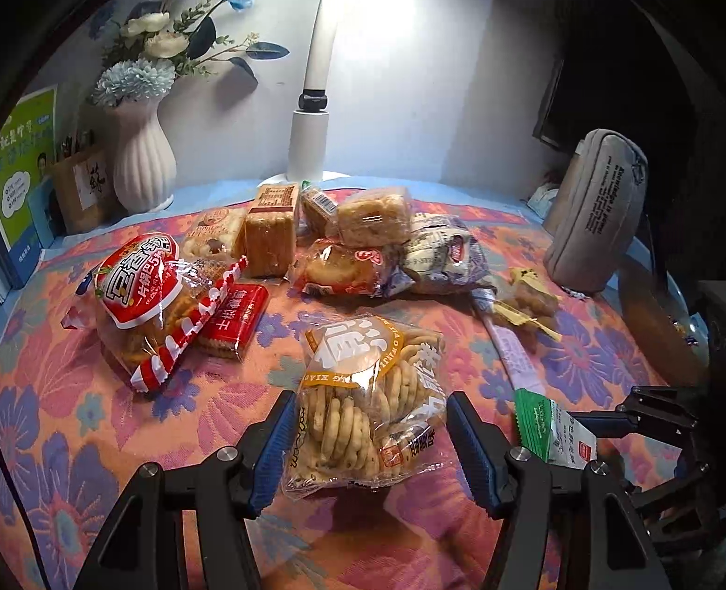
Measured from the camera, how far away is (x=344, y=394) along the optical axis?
0.101 metres

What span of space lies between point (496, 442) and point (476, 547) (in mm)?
88

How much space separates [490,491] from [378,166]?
492 millimetres

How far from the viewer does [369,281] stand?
19.7cm

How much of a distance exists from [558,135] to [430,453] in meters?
0.539

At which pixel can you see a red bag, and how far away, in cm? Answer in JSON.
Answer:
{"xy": [143, 301], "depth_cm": 12.6}

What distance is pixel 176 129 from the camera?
31.0cm

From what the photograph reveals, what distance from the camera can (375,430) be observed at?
0.097 meters

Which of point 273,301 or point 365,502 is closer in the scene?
point 365,502

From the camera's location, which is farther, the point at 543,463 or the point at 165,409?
the point at 165,409

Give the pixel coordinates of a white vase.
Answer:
(143, 156)

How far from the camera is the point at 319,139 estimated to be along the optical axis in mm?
333

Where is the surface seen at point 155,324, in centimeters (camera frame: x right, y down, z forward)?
(-11.3, 1.3, 12.6)

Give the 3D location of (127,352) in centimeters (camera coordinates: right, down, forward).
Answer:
(-13.8, 2.9, 12.3)

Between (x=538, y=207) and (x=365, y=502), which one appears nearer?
(x=365, y=502)

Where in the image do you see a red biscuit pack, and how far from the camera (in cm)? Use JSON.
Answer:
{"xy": [236, 319], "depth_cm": 17.4}

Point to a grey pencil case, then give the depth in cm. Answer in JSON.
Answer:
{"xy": [595, 212], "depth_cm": 23.5}

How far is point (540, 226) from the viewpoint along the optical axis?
45.0cm

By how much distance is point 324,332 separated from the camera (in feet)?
0.409

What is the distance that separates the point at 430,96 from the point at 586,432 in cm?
49.7

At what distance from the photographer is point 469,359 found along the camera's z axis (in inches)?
7.73
